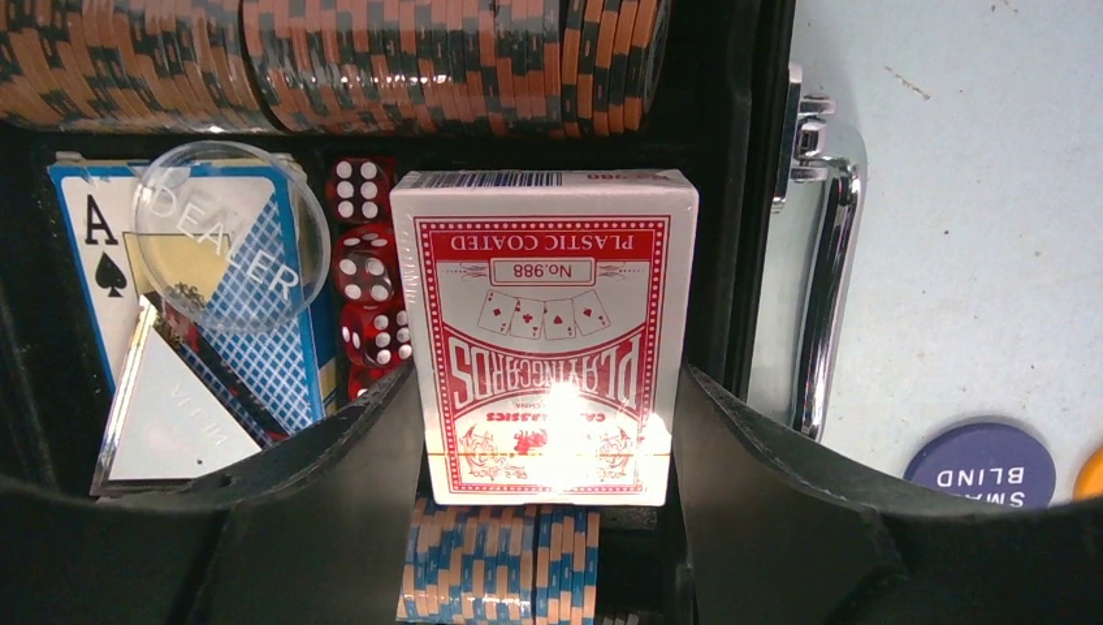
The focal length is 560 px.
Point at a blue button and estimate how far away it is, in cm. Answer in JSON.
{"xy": [986, 462], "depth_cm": 18.7}
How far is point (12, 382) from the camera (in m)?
0.152
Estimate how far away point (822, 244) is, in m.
0.165
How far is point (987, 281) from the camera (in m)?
0.171
